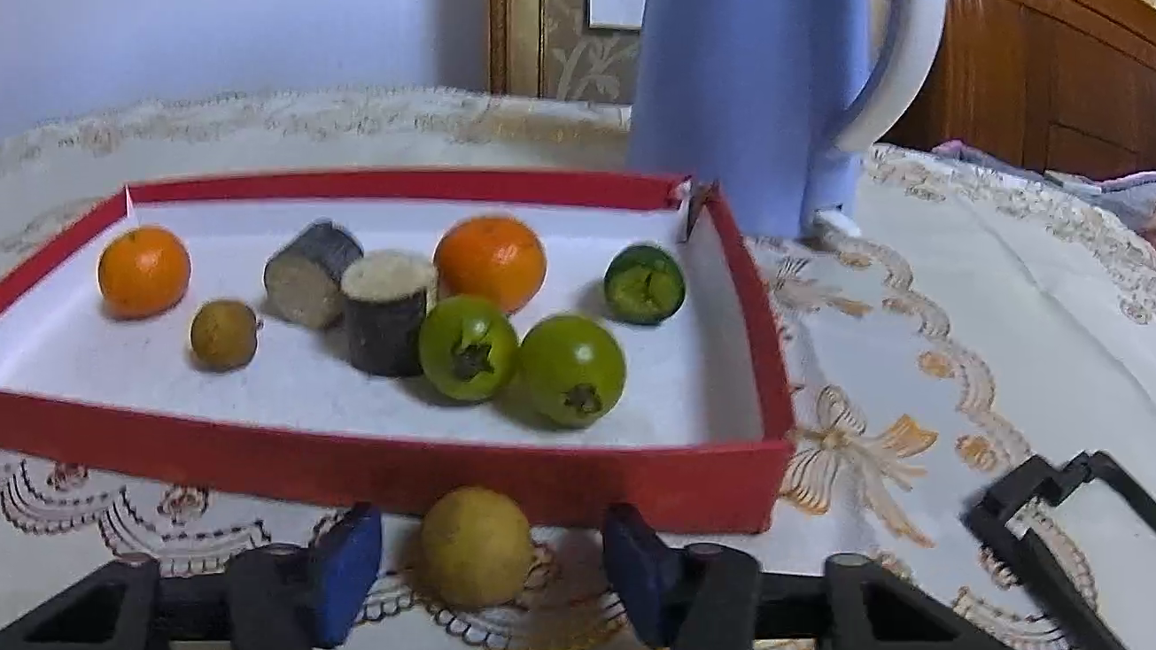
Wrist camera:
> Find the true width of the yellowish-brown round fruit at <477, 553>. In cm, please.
2.5
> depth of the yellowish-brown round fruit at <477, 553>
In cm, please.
14.5
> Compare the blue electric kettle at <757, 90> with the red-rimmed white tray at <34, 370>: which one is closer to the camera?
red-rimmed white tray
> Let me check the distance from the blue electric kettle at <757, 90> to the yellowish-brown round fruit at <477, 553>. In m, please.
0.282
